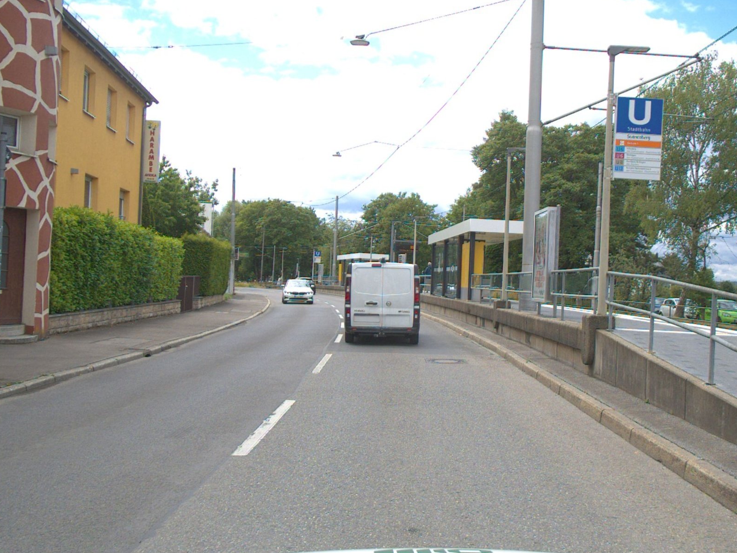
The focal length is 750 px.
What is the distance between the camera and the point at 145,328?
2010 centimetres

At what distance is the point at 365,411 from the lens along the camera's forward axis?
8.80 m

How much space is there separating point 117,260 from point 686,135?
99.0 ft

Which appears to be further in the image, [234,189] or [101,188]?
[234,189]

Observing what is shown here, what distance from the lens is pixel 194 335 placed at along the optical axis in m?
19.4

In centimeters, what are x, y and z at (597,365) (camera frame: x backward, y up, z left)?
(-1106, -127, -342)

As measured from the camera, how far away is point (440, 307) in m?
32.6

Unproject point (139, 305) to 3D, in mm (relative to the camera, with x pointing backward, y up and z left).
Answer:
(-22550, -825, 6818)

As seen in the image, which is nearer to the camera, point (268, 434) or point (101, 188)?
point (268, 434)

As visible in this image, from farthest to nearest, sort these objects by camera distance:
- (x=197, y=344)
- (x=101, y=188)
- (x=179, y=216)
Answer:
(x=179, y=216) → (x=101, y=188) → (x=197, y=344)

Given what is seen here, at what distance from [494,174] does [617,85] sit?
167 feet

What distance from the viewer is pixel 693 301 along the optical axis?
120 feet

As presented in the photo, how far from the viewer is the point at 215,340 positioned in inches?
752

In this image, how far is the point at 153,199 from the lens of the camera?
38.4 metres

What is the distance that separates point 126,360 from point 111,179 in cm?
1536

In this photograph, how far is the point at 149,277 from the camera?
2283 centimetres

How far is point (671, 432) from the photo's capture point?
22.9ft

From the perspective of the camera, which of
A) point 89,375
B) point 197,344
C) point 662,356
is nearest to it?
point 662,356

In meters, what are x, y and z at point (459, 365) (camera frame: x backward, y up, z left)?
(-13.72, -1.56, -1.68)

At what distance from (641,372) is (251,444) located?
4970 millimetres

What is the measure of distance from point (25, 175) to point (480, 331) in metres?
12.2

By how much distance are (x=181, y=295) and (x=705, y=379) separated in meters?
23.2

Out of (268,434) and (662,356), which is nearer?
(268,434)
